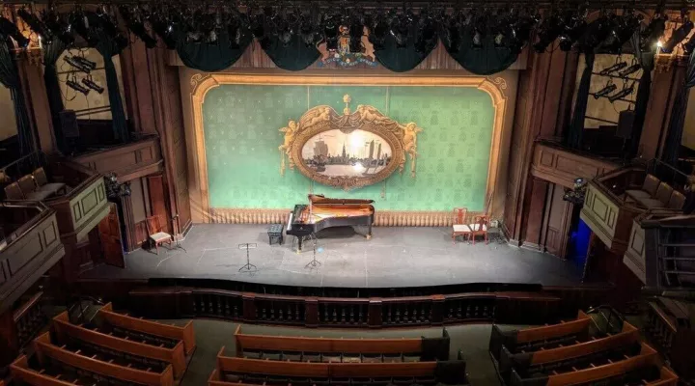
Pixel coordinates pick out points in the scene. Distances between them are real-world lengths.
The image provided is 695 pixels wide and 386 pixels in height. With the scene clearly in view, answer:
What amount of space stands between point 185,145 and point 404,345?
7.13 metres

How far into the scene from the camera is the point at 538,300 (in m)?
9.30

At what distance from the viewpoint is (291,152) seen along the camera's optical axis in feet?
40.7

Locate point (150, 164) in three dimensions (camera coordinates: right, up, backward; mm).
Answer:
(-4023, 580, -11250)

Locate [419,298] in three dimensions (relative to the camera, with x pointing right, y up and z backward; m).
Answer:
(1.21, -1.77, -9.27)

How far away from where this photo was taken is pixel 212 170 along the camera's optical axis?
12672 millimetres

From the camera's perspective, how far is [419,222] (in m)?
13.0

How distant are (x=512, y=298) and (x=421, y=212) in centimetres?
400

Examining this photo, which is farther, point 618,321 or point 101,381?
point 618,321

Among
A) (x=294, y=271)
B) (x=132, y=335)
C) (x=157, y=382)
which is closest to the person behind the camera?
(x=157, y=382)

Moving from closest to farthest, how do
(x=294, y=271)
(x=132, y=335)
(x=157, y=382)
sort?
(x=157, y=382), (x=132, y=335), (x=294, y=271)

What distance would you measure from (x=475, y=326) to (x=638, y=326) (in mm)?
2593

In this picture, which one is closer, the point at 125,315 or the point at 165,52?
the point at 125,315

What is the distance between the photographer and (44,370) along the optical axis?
7.70 meters

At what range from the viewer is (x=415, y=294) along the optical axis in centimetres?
991

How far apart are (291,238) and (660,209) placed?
722cm

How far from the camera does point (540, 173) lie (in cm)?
1102

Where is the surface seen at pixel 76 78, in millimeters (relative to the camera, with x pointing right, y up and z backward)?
(-5549, 2344, -11312)

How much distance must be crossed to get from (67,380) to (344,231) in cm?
649

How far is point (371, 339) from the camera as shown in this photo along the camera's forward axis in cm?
818

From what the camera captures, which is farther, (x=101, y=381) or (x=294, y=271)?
(x=294, y=271)

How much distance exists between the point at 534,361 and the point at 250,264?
5709 millimetres

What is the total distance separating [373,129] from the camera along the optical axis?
478 inches
